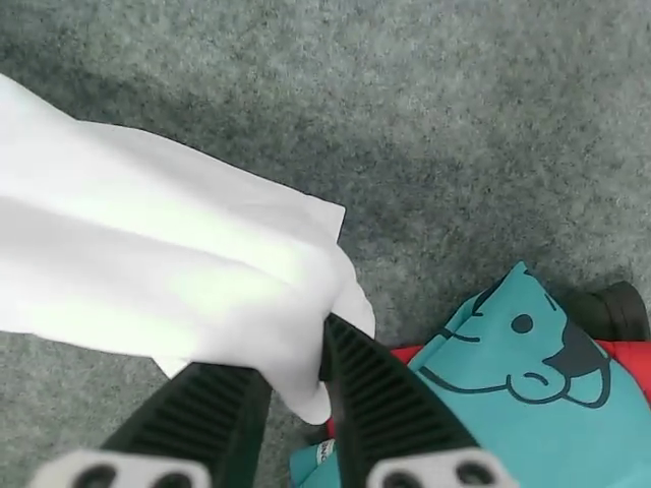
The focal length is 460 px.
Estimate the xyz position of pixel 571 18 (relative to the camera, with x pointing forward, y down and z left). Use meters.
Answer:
(0.243, -0.119, -0.124)

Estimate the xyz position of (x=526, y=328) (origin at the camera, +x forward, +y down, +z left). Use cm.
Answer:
(22.0, 4.0, -9.1)

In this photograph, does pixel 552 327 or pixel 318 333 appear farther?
pixel 552 327

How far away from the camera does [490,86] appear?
0.788ft

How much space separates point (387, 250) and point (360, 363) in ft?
0.465

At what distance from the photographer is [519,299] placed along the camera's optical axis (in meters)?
0.221

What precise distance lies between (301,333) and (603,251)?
222 mm

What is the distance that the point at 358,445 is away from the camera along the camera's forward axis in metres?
0.085

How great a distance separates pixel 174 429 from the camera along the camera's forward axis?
8.3cm

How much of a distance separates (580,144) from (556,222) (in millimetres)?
44

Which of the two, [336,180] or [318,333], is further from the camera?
[336,180]

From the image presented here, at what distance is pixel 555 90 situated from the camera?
24.7 cm

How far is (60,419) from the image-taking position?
0.228 m

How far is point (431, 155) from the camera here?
9.46 inches

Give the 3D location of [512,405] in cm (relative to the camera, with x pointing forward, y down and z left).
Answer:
(22.6, 7.9, -8.6)

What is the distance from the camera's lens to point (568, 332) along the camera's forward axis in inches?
8.66

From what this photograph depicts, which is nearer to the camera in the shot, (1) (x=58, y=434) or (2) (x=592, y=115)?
(1) (x=58, y=434)

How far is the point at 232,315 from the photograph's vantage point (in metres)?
0.112

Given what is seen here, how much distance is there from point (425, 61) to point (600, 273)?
0.525 ft

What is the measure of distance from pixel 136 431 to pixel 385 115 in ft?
0.626

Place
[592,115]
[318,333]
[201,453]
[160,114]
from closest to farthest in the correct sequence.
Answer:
[201,453], [318,333], [160,114], [592,115]

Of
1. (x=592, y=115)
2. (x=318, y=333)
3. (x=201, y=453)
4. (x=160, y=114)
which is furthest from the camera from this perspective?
(x=592, y=115)

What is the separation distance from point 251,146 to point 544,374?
0.179 meters
